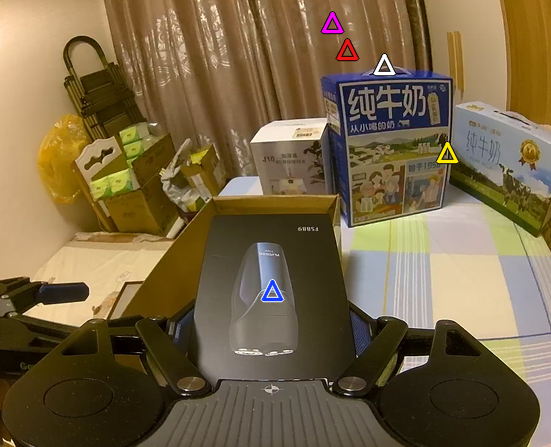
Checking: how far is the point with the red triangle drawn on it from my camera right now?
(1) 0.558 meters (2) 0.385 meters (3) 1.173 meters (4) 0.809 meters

3

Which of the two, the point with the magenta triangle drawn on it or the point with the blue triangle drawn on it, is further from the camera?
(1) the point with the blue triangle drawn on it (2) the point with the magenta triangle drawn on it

2

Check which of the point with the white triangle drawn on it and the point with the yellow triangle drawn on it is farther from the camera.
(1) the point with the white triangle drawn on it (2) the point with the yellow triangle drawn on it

1

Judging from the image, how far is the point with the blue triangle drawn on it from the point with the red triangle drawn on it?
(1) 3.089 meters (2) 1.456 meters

2

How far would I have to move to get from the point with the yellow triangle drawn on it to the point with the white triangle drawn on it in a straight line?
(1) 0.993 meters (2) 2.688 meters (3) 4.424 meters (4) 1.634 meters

1

